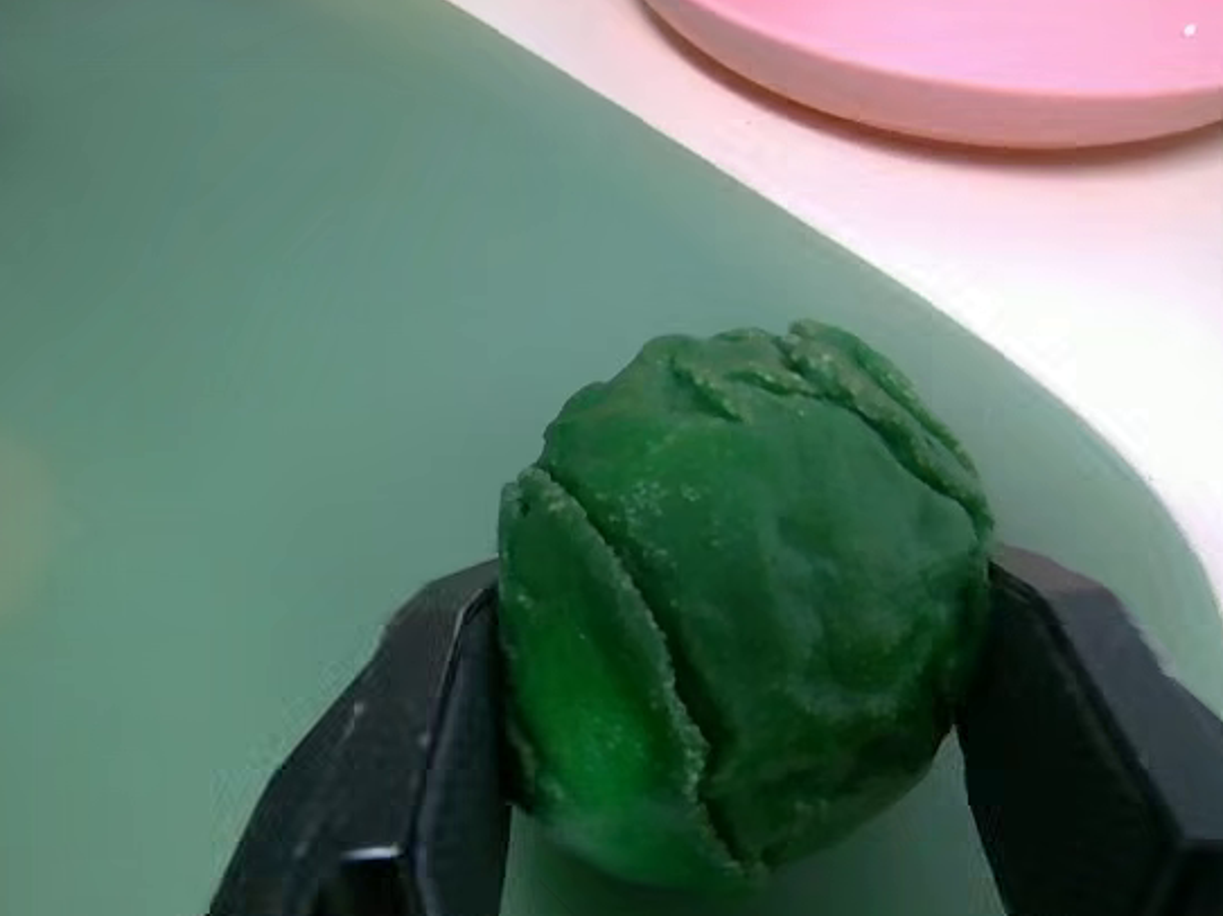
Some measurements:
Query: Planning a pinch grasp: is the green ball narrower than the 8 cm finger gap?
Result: yep
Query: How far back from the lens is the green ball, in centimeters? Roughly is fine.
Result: approximately 7 cm
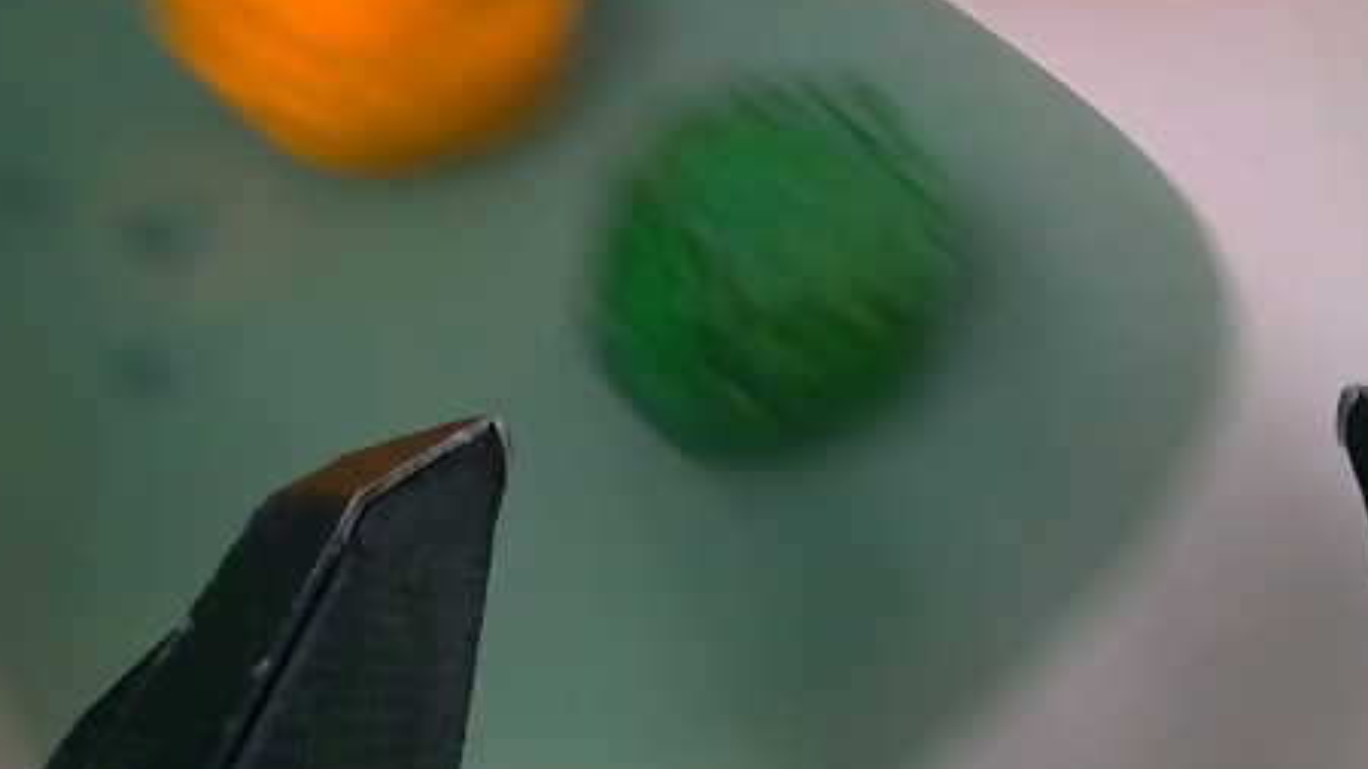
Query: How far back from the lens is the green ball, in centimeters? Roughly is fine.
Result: approximately 17 cm
